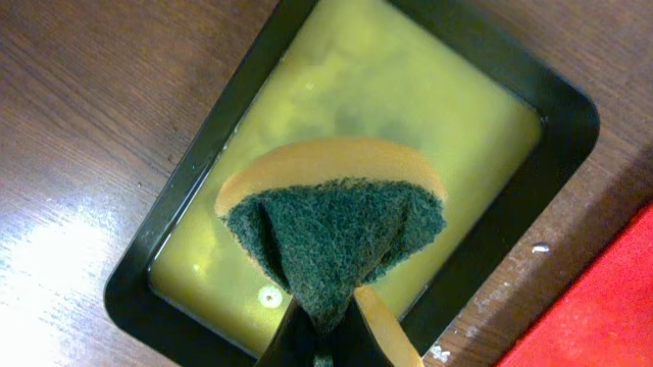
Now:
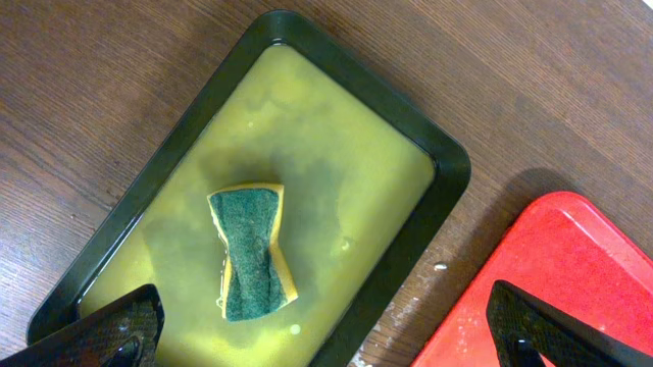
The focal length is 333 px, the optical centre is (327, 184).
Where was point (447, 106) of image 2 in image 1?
[564, 44]
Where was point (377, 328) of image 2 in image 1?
[458, 316]
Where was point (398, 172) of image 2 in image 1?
[492, 133]
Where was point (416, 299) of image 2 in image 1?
[507, 284]
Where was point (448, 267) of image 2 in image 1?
[551, 249]
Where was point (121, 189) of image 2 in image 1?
[180, 155]
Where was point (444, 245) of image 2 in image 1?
[547, 223]
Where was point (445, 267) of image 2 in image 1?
[547, 249]
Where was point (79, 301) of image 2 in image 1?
[149, 269]
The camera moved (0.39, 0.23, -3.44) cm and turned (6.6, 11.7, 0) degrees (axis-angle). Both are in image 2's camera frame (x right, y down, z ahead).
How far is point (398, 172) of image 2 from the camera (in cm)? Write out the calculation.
In image 1: (492, 133)
Lens distortion: small
Corrected for the turn = (492, 133) rotated by (-6.6, -11.7, 0) degrees = (413, 174)
Parallax in x = 413 - 398 = 15 px
Pixels from centre = 413 - 327 = 86 px
Depth = (focal length * move right - pixels from centre * move ahead) / parallax = (333 * 0.39 - 86 * (-3.44)) / 15 = (129.87 - (-295.84)) / 15 = 425.71 / 15 = 28.4 cm
